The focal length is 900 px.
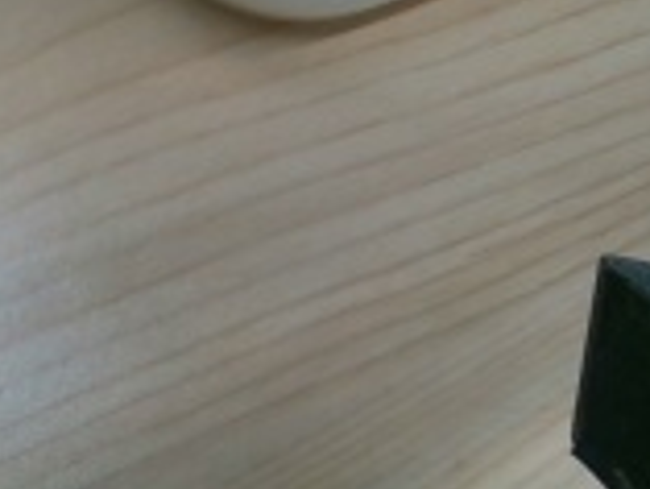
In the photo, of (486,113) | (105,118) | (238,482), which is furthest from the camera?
(486,113)

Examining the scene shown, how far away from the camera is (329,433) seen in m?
0.138

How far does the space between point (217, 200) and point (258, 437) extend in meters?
0.041

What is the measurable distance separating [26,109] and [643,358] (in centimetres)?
10.5

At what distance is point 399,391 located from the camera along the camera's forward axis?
144 mm

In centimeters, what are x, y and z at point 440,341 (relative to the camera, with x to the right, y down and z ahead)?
(1.8, 1.6, 15.0)

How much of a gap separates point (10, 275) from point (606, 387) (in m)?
0.087

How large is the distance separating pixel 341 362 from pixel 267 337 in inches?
0.49

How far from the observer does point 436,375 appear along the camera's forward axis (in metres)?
0.147

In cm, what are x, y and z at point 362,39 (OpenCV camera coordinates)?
(0.6, -3.9, 17.6)

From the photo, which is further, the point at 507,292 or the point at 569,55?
the point at 569,55

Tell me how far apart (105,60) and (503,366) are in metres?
0.086

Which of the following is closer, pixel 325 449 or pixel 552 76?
pixel 325 449

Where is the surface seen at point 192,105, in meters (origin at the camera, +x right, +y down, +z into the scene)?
(-0.024, -0.025, 0.159)

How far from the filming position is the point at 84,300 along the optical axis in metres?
0.137

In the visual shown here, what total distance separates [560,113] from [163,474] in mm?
102

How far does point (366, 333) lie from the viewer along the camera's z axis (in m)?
0.147

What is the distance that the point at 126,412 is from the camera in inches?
5.15

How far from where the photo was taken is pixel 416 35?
7.08 inches

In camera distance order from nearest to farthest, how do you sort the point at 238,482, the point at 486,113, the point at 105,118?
the point at 238,482, the point at 105,118, the point at 486,113

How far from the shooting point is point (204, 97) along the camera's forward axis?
6.32 inches

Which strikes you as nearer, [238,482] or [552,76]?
[238,482]

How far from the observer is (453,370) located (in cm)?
14.8
